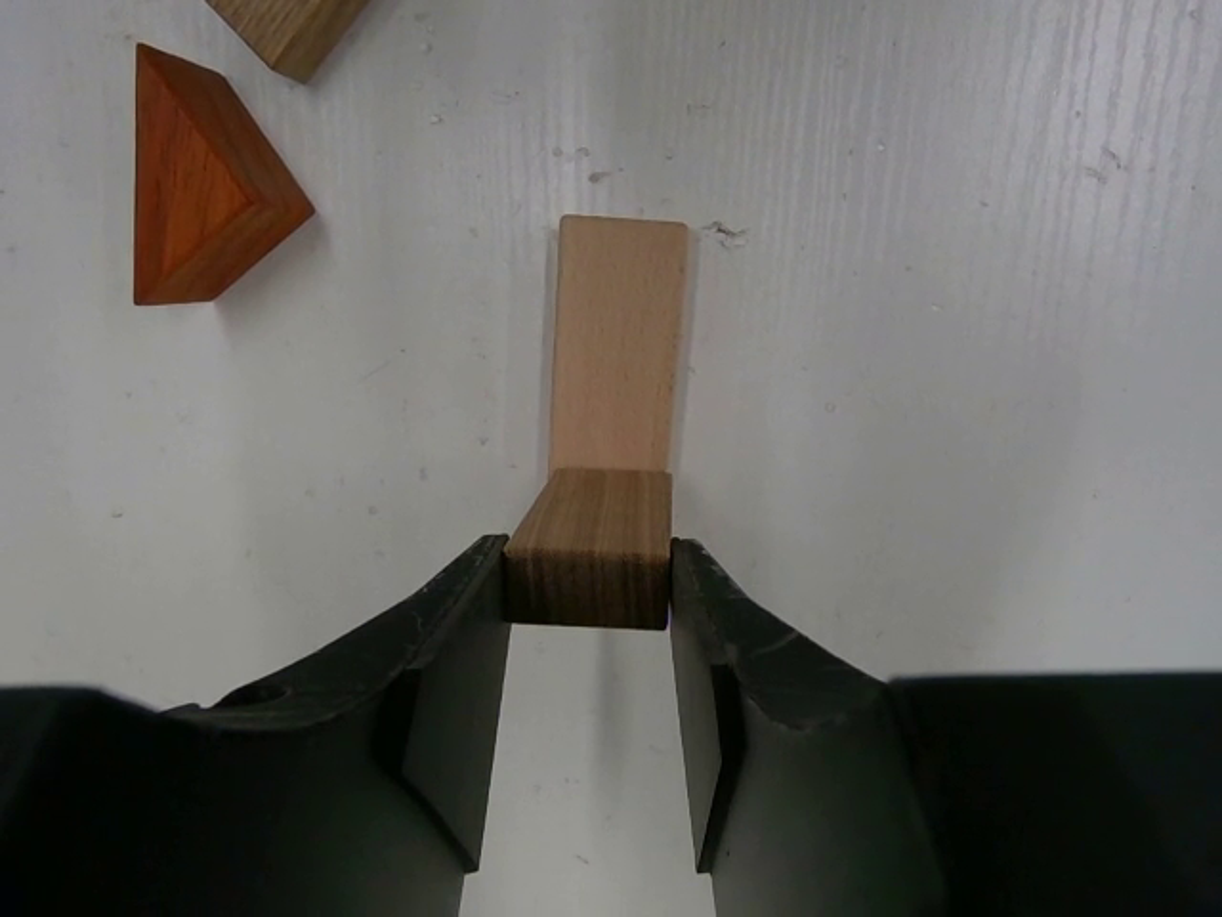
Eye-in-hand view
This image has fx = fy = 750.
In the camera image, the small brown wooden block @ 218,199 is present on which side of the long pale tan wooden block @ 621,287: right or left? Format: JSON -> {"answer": "left"}
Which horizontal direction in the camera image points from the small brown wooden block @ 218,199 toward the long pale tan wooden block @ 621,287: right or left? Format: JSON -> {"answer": "right"}
